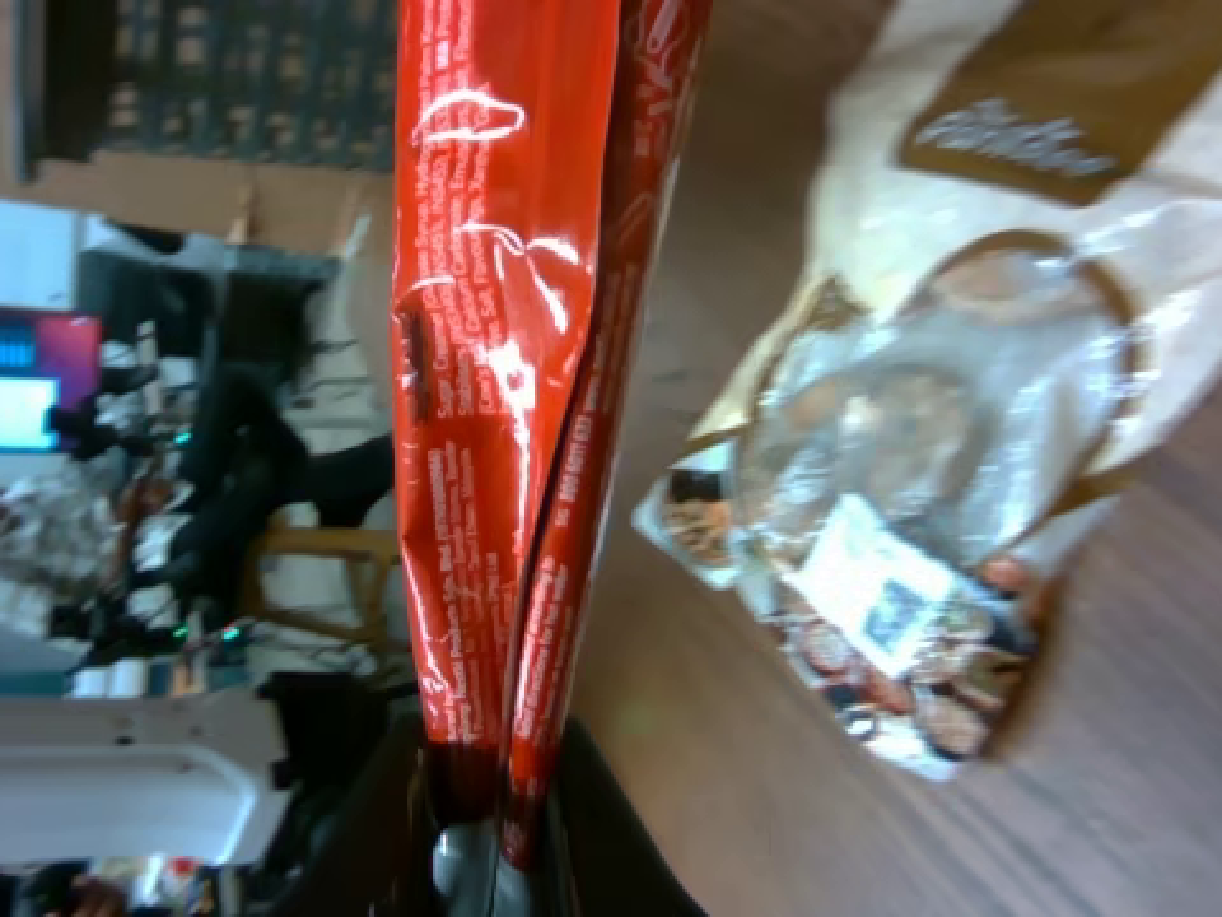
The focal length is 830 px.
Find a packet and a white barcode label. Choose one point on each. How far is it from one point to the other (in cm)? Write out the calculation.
Packet: pixel (1065, 215), depth ≈ 21.2 cm
White barcode label: pixel (874, 584), depth ≈ 25.7 cm
Gap across the image ≈ 10.7 cm
Depth gap = 25.7 − 21.2 = 4.5 cm
Total distance = √(gap across the image² + depth gap²) = √(10.7² + 4.5²) = 11.6 cm
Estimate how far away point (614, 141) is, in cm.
7.2
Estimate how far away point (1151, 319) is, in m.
0.205
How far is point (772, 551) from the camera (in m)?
0.296
